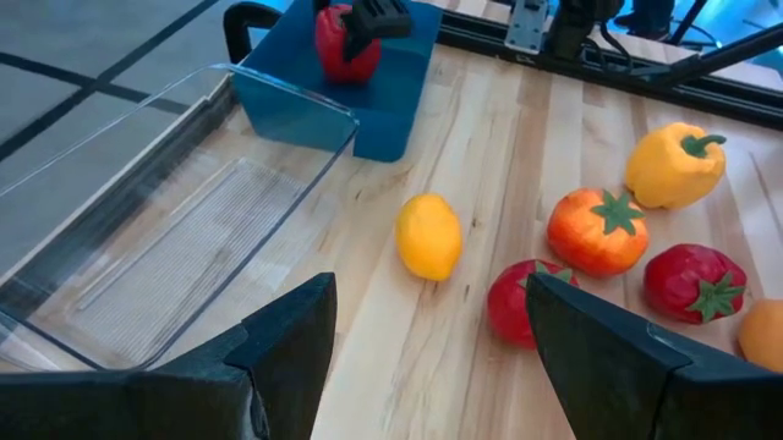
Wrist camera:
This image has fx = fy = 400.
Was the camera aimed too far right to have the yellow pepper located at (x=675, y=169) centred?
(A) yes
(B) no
B
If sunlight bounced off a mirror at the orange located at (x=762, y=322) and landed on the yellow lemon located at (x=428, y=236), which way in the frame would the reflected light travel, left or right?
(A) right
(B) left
B
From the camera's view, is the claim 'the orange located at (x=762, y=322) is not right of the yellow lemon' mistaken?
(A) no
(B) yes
B
